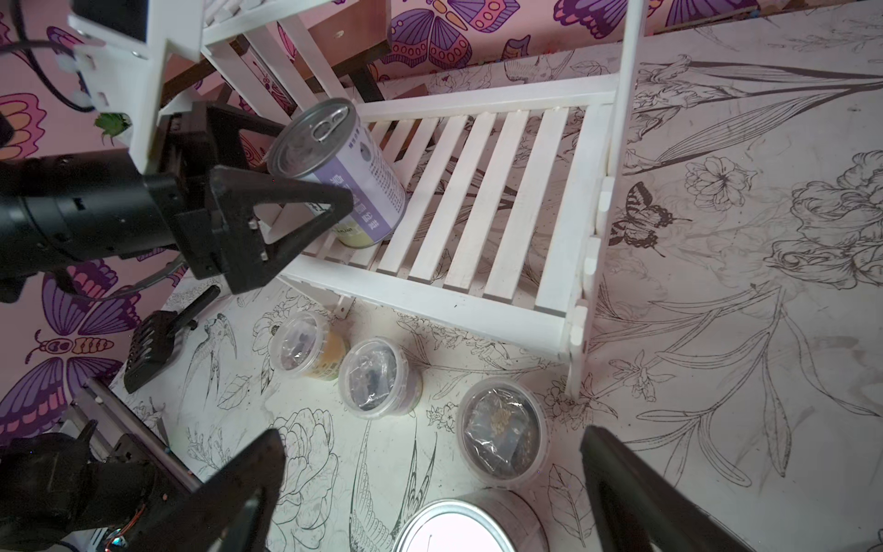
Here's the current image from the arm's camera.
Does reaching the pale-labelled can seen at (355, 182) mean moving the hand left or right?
left

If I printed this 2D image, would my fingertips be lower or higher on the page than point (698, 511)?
higher

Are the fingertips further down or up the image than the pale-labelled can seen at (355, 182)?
down

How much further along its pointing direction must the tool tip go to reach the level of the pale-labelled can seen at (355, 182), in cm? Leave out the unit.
16.0

